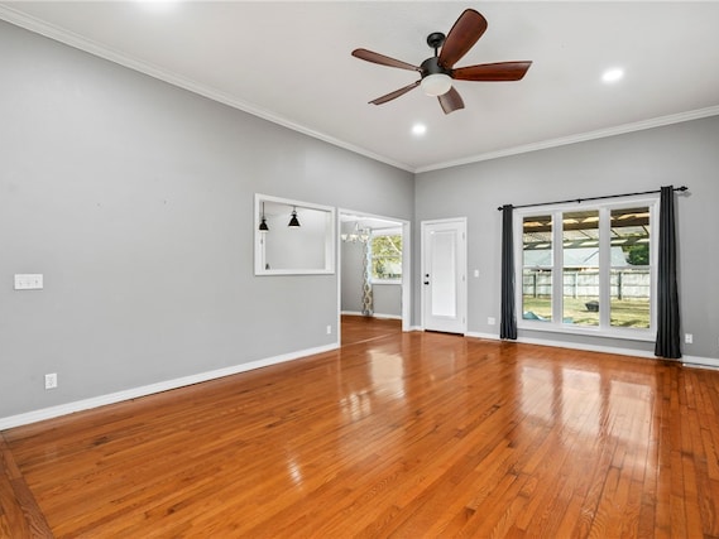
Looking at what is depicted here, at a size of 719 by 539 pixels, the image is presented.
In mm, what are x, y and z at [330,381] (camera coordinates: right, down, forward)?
(-310, 1233, 4105)

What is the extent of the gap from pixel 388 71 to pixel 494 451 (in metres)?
3.50

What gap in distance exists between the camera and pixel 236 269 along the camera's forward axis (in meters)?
4.49

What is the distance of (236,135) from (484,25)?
3099 mm

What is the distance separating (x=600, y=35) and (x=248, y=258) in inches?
164

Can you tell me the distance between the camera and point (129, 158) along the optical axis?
12.0ft

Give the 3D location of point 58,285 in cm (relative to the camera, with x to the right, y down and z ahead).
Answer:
(-251, 14, 324)

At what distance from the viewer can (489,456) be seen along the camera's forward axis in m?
2.42

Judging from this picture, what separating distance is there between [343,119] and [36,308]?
3806mm

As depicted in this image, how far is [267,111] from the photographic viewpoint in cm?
474

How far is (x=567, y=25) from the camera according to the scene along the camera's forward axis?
298cm

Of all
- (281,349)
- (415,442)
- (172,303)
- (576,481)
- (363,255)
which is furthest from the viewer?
(363,255)

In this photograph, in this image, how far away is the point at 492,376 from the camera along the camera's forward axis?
13.7ft

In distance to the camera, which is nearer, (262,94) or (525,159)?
(262,94)

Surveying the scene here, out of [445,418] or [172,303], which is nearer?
[445,418]

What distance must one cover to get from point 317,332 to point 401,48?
3751 mm

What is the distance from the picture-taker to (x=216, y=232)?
430cm

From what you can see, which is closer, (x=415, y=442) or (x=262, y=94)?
(x=415, y=442)

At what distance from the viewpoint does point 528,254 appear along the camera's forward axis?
6079 mm

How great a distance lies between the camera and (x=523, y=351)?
5.44 meters

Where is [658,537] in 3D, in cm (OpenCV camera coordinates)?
(138, 123, 165)

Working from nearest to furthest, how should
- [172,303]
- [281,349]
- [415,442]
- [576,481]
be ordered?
1. [576,481]
2. [415,442]
3. [172,303]
4. [281,349]

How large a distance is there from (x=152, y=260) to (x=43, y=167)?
1.11 metres
